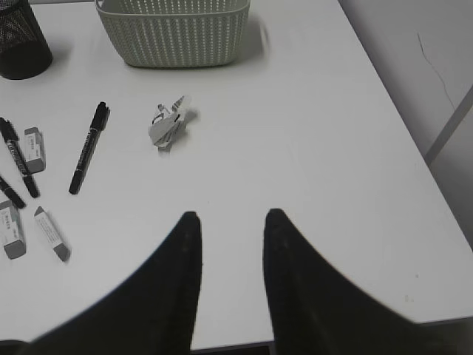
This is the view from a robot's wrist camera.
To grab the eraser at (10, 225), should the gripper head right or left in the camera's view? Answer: left
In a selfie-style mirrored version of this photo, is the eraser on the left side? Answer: no
